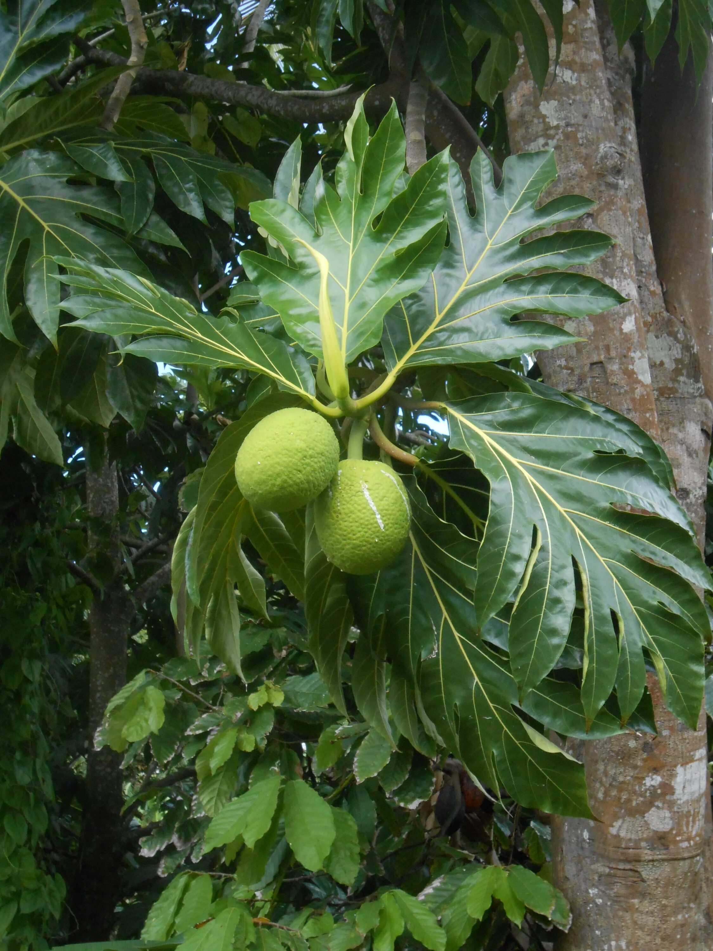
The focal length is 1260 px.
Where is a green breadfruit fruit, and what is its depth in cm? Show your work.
Pixel: (362, 516)
Edge pixels: (356, 573), (369, 462)
Apparent size = √((369 − 356)² + (573 − 462)²) = 112 px
True size ≈ 12.5 cm
Distance from the camera = focal length × true size / apparent size = 1260 × 12.5 / 112 = 140.6 cm
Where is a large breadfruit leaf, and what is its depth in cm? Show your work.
Pixel: (462, 665)
Edge pixels: (405, 479), (548, 810)
Apparent size = √((548 − 405)² + (810 − 479)²) = 361 px
True size ≈ 46.3 cm
Distance from the camera = focal length × true size / apparent size = 1260 × 46.3 / 361 = 161.6 cm
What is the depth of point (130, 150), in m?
2.414
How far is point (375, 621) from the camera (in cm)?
165.1
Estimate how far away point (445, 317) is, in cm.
159.8
